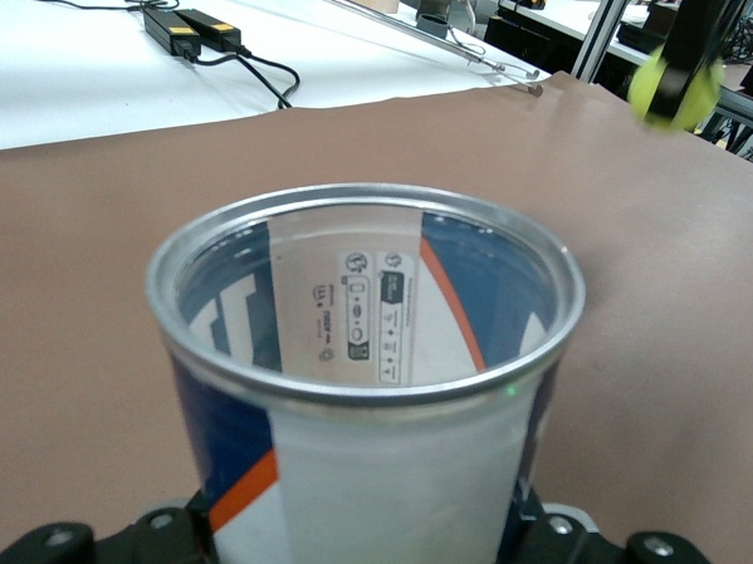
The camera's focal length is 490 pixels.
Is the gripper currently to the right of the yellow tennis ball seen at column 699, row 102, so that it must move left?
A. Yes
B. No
B
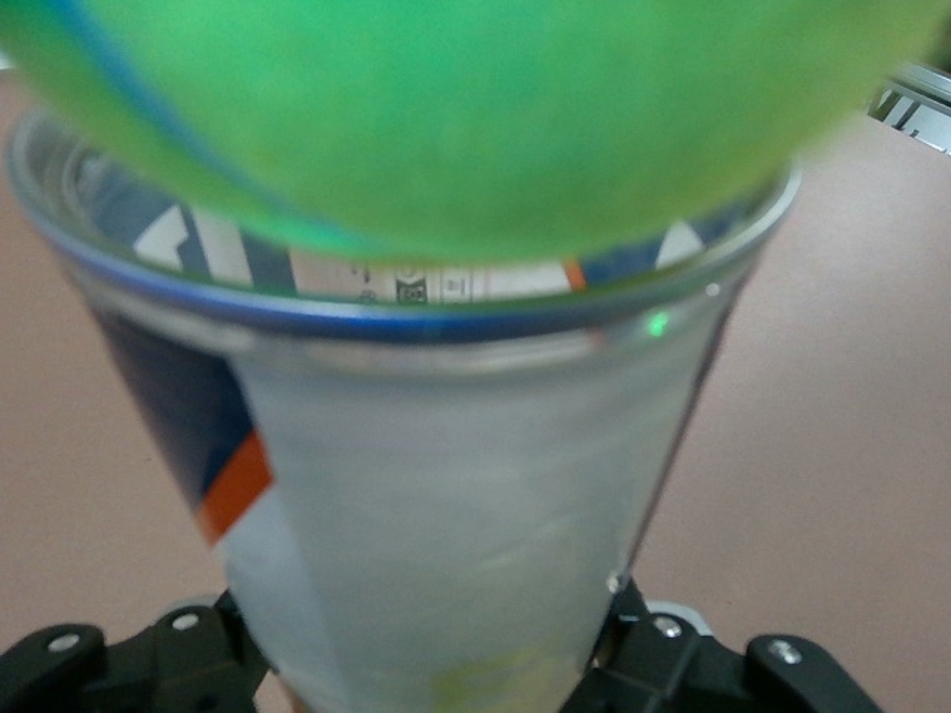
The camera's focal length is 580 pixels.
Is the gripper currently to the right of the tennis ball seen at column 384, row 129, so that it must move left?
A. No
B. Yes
B
